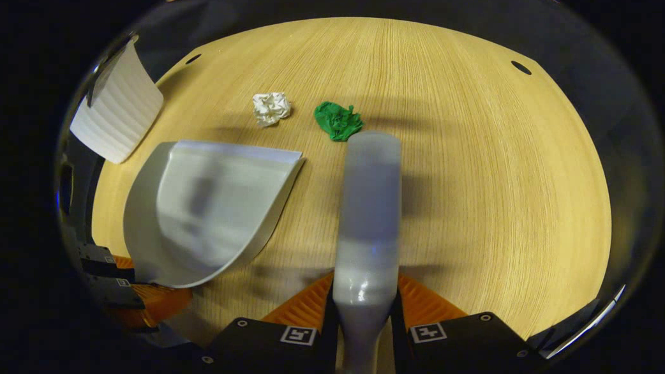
what is distance of the spot at pixel column 440, row 189 to the camera
Round it.

15 cm

What's nearer the camera in this picture, the spot at pixel column 249, row 163 or the spot at pixel column 505, row 274?

the spot at pixel column 505, row 274

I'd like to know the distance between the spot at pixel column 440, row 189 and the spot at pixel column 474, row 129. Round it.

9 cm

Distance of the spot at pixel column 494, row 136 from the lens? Round it.

15 cm

What depth does the camera see the spot at pixel column 474, row 129 at? Round it.

16 cm

